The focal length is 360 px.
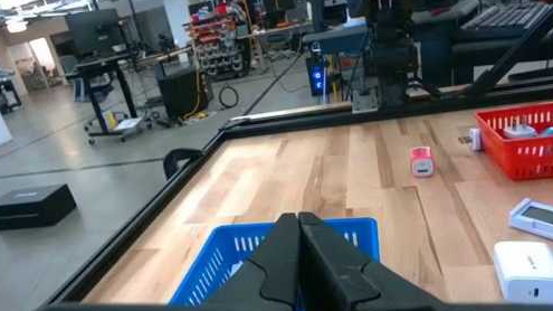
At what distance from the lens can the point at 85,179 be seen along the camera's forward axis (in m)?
3.192

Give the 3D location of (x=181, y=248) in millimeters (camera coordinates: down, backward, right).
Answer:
(114, -436, -116)

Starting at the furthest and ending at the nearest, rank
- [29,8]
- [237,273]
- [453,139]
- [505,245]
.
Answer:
1. [29,8]
2. [453,139]
3. [505,245]
4. [237,273]

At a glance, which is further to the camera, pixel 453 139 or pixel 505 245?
pixel 453 139

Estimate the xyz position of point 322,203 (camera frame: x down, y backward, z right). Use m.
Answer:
(0.062, -0.472, 0.059)

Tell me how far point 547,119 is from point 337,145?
0.297 meters

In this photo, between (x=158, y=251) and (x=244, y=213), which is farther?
(x=244, y=213)

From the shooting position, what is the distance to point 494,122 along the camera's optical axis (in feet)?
1.627

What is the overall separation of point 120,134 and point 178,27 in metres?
1.806

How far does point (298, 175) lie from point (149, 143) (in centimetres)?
352.5

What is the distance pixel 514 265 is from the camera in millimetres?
277

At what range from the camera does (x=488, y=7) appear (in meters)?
1.148

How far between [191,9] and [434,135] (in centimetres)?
476.1

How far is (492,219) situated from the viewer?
1.226 feet

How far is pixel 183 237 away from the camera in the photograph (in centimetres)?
45.7

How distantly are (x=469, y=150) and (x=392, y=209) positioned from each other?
18.2 centimetres

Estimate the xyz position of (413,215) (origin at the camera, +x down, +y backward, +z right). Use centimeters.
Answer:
(6.7, -40.6, 15.3)

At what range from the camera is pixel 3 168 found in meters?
4.005

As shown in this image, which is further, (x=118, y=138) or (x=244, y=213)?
(x=118, y=138)

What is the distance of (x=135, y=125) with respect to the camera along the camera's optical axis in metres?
4.170

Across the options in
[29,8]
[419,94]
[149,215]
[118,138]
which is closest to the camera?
[149,215]

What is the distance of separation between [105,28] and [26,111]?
2761 mm

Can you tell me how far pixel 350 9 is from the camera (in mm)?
526
